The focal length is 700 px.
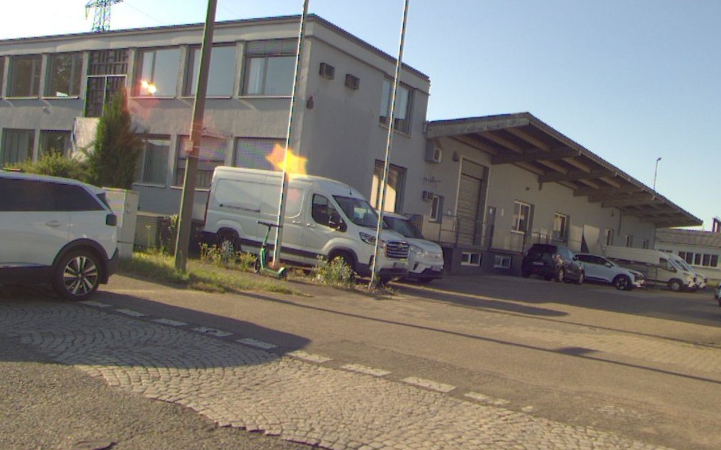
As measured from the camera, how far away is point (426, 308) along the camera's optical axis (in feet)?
44.7

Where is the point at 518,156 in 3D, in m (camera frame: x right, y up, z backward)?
(7.75, 3.24, -34.17)

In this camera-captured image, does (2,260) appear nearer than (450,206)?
Yes

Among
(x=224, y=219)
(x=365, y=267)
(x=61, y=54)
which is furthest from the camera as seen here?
(x=61, y=54)

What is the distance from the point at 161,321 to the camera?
9.17m

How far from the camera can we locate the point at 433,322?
1191 centimetres

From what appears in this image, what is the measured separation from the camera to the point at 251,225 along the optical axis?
18435 millimetres

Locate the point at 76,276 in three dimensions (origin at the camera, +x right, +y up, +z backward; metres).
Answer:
(-3.95, -0.70, -9.90)

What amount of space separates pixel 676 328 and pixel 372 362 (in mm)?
9759

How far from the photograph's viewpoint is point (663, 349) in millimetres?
10946

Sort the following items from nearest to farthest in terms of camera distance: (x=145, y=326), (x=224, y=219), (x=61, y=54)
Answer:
(x=145, y=326), (x=224, y=219), (x=61, y=54)

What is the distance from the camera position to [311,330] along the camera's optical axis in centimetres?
942

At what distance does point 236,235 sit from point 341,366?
12.1 m

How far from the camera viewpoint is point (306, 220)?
17472mm

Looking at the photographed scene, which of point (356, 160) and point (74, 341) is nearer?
point (74, 341)

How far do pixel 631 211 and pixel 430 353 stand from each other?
54.4 meters

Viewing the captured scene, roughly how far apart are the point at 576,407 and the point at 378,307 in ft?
22.8

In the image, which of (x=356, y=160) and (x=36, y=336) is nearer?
(x=36, y=336)

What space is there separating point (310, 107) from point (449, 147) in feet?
33.4

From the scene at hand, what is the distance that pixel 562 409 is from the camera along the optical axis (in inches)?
253

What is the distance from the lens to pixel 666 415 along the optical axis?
6.56 m

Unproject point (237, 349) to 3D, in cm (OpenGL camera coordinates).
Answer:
(-139, -136, -793)

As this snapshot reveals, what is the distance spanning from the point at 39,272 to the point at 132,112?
1882 cm
